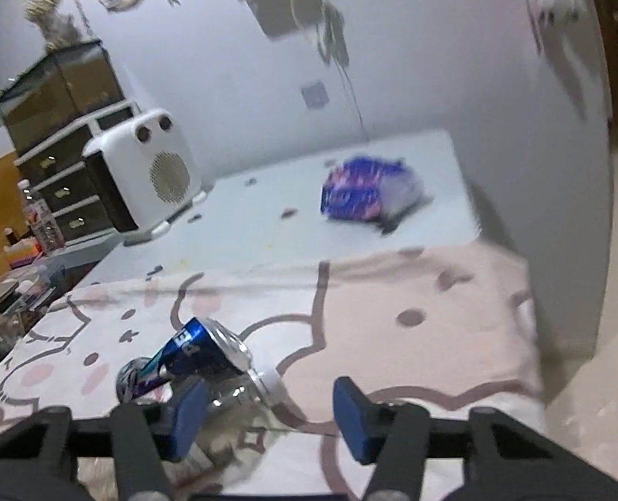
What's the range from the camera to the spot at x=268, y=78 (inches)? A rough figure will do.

~35 in

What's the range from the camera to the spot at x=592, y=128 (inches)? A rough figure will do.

~29 in

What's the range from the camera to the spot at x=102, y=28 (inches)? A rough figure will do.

~35 in

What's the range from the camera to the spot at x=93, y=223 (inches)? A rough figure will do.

~37 in

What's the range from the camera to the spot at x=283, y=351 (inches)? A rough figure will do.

~14 in

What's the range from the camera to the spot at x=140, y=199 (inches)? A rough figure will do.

~30 in

